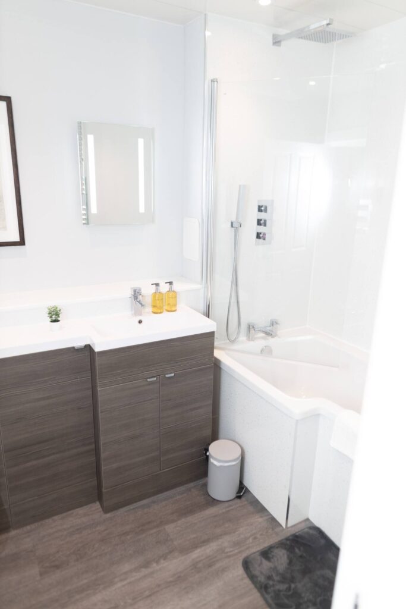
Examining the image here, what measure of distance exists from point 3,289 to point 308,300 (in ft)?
6.00

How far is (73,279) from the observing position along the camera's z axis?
8.23 ft

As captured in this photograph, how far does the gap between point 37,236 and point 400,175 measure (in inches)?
91.9

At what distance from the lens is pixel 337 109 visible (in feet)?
7.89

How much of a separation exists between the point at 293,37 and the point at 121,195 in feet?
4.24

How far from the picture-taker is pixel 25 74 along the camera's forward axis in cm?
214

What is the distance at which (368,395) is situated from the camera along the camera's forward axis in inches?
12.5

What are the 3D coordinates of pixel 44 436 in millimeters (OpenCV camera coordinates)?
(-765, 637, 2100)

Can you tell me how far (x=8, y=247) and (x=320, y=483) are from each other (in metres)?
2.00

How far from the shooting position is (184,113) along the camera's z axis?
2.60 m

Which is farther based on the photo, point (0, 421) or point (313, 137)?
point (313, 137)

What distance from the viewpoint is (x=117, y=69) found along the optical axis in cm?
236

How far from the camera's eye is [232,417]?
256 cm

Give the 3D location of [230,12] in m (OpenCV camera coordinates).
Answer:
(0.14, -1.53, 2.29)

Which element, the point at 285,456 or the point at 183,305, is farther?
the point at 183,305

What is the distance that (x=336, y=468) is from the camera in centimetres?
205

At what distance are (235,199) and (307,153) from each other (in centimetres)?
49

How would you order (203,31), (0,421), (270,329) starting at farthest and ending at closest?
(270,329) → (203,31) → (0,421)

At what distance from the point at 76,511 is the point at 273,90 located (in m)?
2.53

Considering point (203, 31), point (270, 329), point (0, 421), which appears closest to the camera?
point (0, 421)

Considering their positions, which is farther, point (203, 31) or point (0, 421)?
point (203, 31)

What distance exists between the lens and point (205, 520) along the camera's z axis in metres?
2.25

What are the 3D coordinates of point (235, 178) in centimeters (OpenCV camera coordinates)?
(19, -74, 255)
